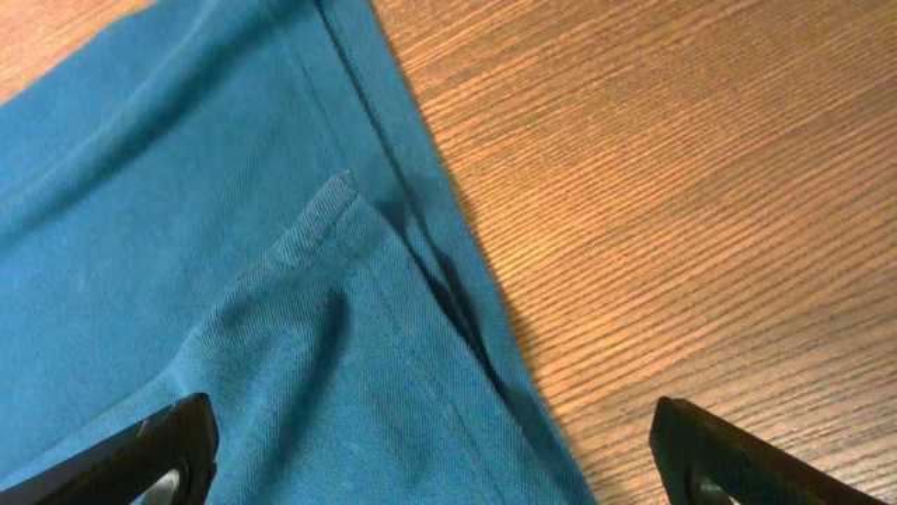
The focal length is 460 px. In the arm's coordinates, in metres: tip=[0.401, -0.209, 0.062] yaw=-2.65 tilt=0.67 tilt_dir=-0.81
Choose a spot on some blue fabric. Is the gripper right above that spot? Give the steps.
Blue fabric: at (241, 264)
Going straight down, the gripper lands at: (484, 389)
Error right in the picture ≈ -0.106 m
Error up in the picture ≈ 0.049 m
Picture right, in the arm's axes = (cos(yaw), sin(yaw)) = (cos(-2.65), sin(-2.65)) = (-0.882, -0.472)
Picture up, in the arm's axes = (-sin(yaw), cos(yaw)) = (0.472, -0.882)
Move = error right × picture right + error up × picture up = -0.106 × (-0.882, -0.472) + 0.049 × (0.472, -0.882) = (0.117, 0.007) m
Goal = tip + move = (0.401, -0.209) + (0.117, 0.007) = (0.518, -0.202) m
Length of the move = √(0.117² + 0.007²) = 0.117 m
Lined up (within 0.02 m)? 0.117 ≥ 0.02, so no
